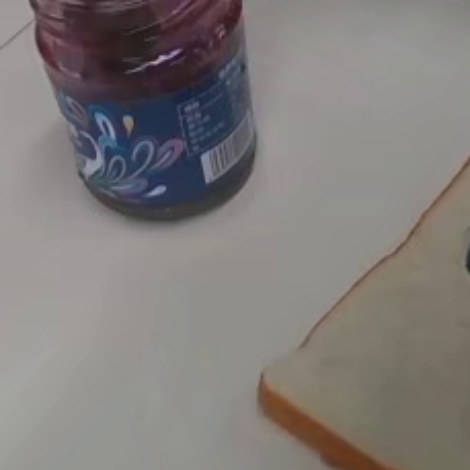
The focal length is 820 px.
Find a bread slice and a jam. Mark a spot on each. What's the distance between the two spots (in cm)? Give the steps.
Bread slice: pixel (393, 388), depth ≈ 19.9 cm
Jam: pixel (146, 68), depth ≈ 21.4 cm
Offset in the image plane ≈ 10.1 cm
Depth offset = 21.4 - 19.9 = 1.5 cm
Straight-line distance = √(offset in the image plane² + depth offset²) = √(10.1² + 1.5²) = 10.2 cm
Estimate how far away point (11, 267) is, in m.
0.26
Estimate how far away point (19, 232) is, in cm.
26.7
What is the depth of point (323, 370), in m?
0.20
